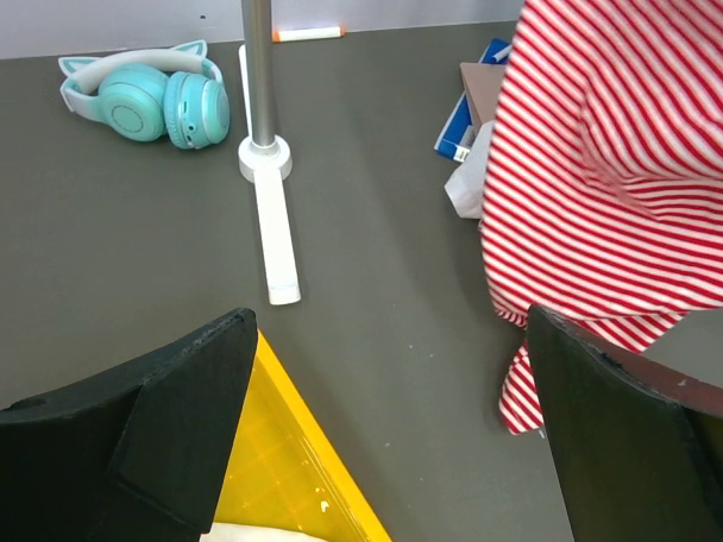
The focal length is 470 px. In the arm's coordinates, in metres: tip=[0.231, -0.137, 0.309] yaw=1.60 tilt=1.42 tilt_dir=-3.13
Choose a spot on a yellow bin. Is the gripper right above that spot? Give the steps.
Yellow bin: pixel (287, 479)
Where the gripper would land: (354, 456)
Error right in the picture ~ -0.056 m
Error up in the picture ~ -0.019 m
Picture right, in the arm's axes = (cos(yaw), sin(yaw)) = (cos(1.60), sin(1.60)) = (-0.029, 1.000)
Picture up, in the arm's axes = (-sin(yaw), cos(yaw)) = (-1.000, -0.029)
Move = error right * picture right + error up * picture up = -0.056 * (-0.029, 1.000) + (-0.019) * (-1.000, -0.029) = (0.021, -0.055) m
New position = tip + move = (0.231, -0.137) + (0.021, -0.055) = (0.252, -0.192) m
Distance to move = sqrt(0.021**2 + (-0.055)**2) = 0.059 m
Lined up (within 0.02 m)? 0.059 >= 0.02, so no
